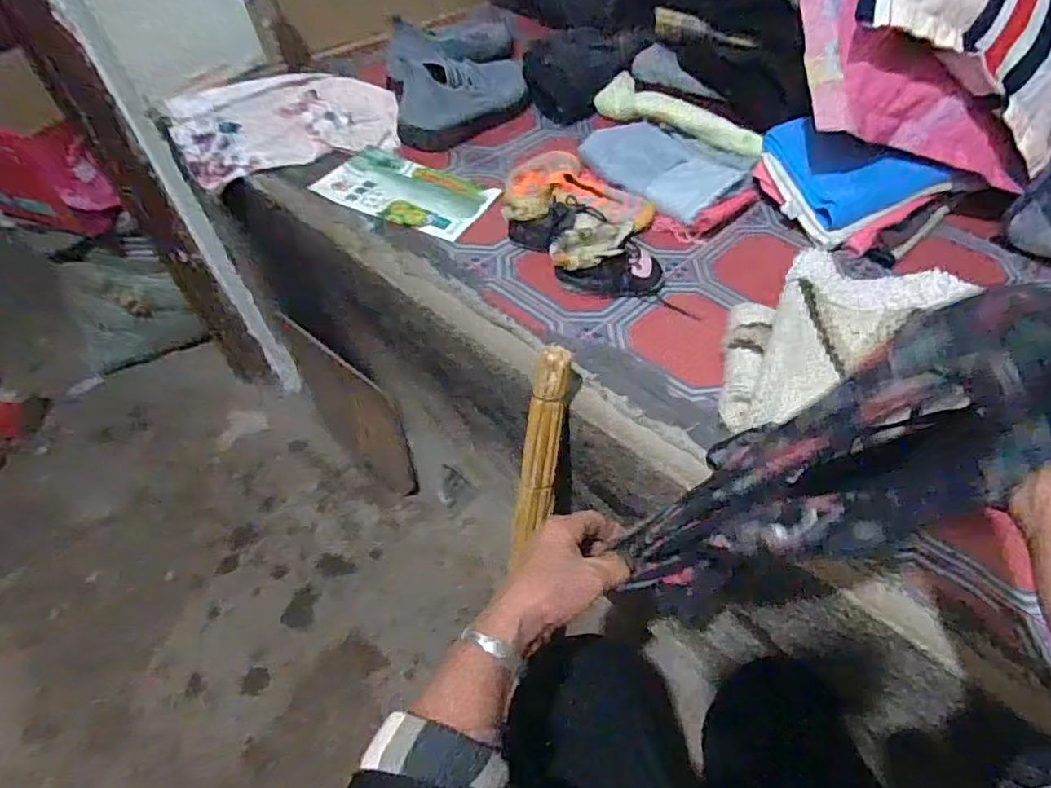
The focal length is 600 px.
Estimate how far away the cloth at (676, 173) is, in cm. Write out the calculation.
Edge pixels: (585, 137), (733, 193)
Physical size: about 21.0 cm
Size in pixels = sqrt((733 - 585)^2 + (193 - 137)^2) = 158 px
Depth = focal length * physical size / size in pixels = 600 * 21.0 / 158 = 79.7 cm
